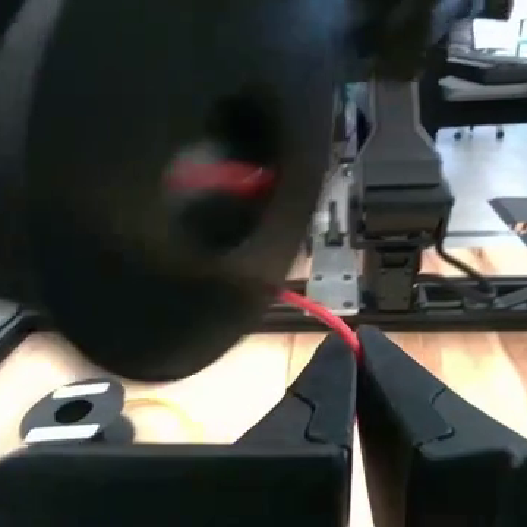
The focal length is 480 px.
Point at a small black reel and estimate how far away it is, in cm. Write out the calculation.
Location: (76, 416)
Edges: (27, 413), (122, 410)
Apparent span = sqrt((122 - 27)^2 + (413 - 410)^2) = 95 px
Real span ≈ 6.5 cm
Distance from the camera = focal length * real span / apparent span = 480 * 6.5 / 95 = 32.8 cm
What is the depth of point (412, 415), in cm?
6.5
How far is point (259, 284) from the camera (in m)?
0.086
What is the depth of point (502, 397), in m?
0.362
